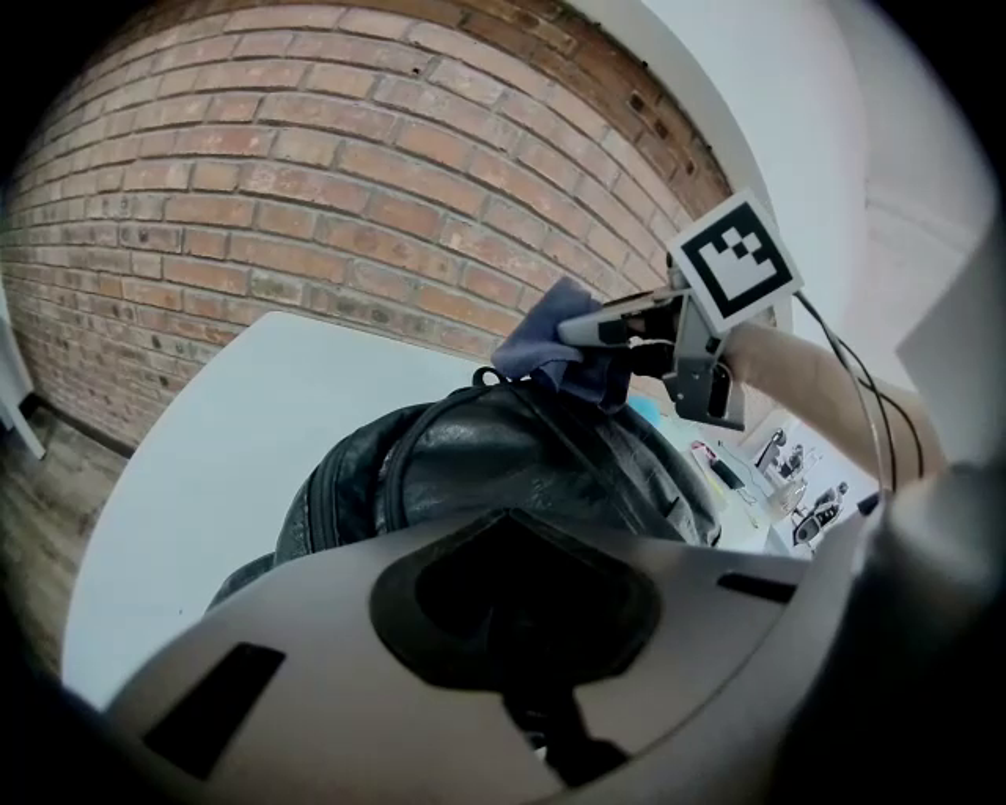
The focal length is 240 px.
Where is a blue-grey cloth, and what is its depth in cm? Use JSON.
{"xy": [594, 376], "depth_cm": 21.3}
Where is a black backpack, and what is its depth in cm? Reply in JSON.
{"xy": [500, 445], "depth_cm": 15.5}
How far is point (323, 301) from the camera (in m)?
0.339
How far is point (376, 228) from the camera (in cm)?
30.0
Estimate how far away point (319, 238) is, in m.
0.278
